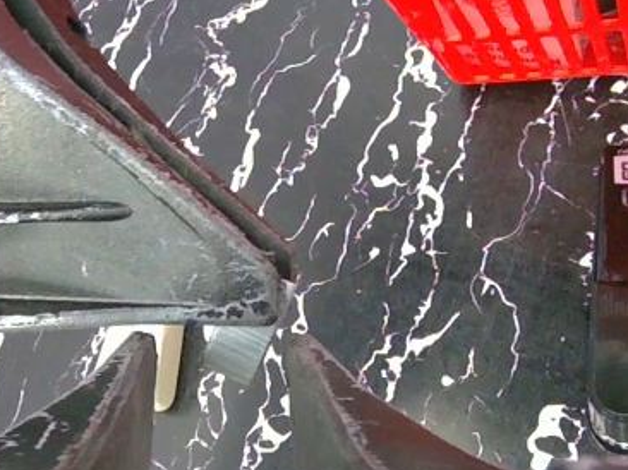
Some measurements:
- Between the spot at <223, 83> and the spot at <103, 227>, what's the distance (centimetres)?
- 41cm
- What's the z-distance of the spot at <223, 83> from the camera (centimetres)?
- 52cm
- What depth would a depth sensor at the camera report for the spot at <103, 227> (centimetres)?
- 13cm
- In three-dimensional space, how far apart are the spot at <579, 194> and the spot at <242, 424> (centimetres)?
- 24cm
